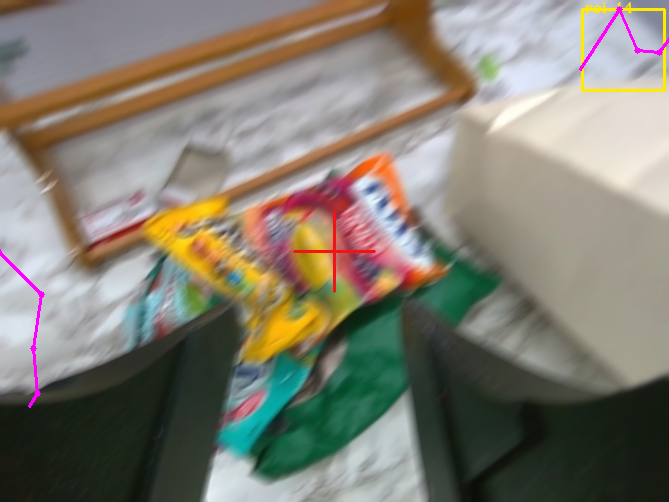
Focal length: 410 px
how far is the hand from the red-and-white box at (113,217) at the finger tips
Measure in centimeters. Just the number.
33.5
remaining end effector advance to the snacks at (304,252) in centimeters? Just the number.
10.7
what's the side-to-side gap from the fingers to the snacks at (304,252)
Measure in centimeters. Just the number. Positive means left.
+1.6
